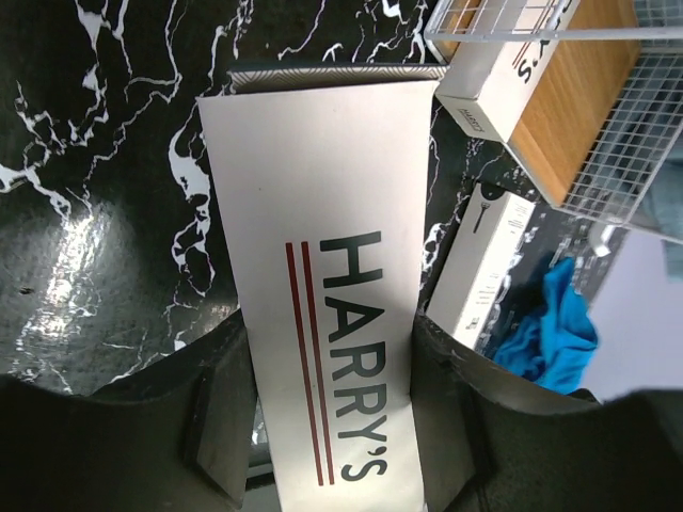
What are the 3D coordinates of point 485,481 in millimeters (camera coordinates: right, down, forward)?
(23, 36, 67)

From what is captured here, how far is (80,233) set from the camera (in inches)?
7.10

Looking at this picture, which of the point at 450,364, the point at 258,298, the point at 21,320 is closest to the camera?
the point at 450,364

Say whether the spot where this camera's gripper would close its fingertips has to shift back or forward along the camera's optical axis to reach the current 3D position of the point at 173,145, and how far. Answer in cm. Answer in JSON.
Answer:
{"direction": "forward", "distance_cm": 4.3}

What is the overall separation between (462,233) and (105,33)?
294 mm

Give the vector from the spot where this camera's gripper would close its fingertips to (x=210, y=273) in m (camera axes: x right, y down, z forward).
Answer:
(-0.071, -0.012, 0.081)

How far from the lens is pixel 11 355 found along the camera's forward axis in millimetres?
181

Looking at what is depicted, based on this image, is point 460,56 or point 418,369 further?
point 460,56

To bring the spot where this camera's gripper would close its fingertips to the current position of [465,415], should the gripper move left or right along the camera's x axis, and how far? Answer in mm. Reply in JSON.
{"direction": "right", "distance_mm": 24}

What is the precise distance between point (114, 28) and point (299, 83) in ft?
0.388

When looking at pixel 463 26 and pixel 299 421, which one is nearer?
pixel 299 421

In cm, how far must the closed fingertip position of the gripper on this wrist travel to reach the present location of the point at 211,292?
11.2

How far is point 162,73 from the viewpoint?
0.178 metres

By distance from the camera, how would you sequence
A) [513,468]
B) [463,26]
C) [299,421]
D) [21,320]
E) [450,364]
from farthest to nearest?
[463,26] → [21,320] → [299,421] → [450,364] → [513,468]

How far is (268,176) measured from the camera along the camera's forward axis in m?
0.097

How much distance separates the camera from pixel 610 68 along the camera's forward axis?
16.59 inches

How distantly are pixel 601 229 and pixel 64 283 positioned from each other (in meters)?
0.644

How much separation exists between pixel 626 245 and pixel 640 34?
0.715 meters

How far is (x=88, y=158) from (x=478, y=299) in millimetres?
311

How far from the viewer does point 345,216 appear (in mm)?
103

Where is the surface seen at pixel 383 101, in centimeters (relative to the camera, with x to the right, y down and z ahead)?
(0.9, -3.6, 9.4)

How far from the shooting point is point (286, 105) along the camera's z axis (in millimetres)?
90

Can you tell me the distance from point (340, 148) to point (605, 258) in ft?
2.500

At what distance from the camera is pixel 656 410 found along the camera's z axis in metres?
0.035

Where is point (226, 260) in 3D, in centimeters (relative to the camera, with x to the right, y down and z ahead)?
(-6.5, 0.0, 23.3)

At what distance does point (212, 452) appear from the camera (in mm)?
76

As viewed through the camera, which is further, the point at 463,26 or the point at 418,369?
the point at 463,26
